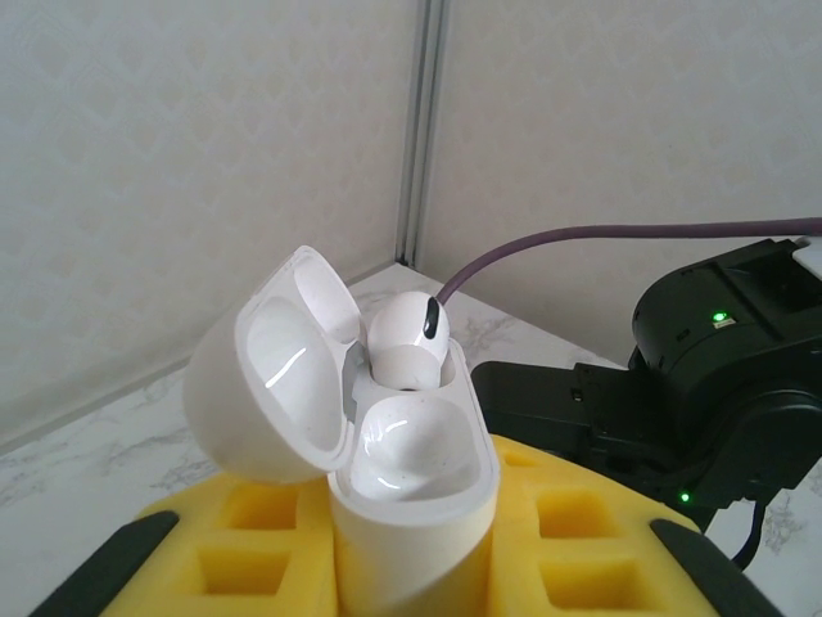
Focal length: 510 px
Input: which way does the charging case seen at (247,395) need to move to get to the rounded white earbud? left or right?
Output: right
Input: To get to the lid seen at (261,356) in this view, which way must the rounded white earbud slide, left or right?
Output: left
Input: For grasp planning: is the width of the lid less than 0.4 inches?
Output: nope
Input: With the camera as the reference point, is the rounded white earbud closer or farther than the charging case seen at (247,395)?
Output: farther
